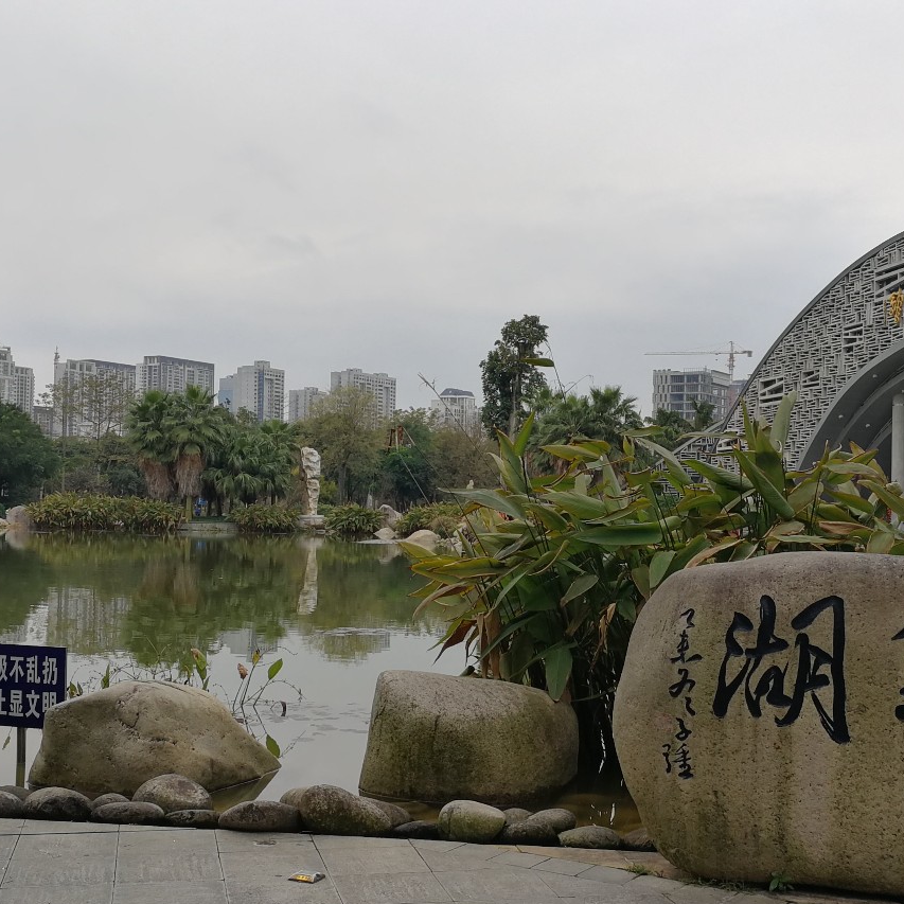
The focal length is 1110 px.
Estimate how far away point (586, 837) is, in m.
4.809
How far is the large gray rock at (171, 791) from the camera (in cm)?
505.5
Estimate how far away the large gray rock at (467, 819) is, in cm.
471.9
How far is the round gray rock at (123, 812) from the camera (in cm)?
473.0
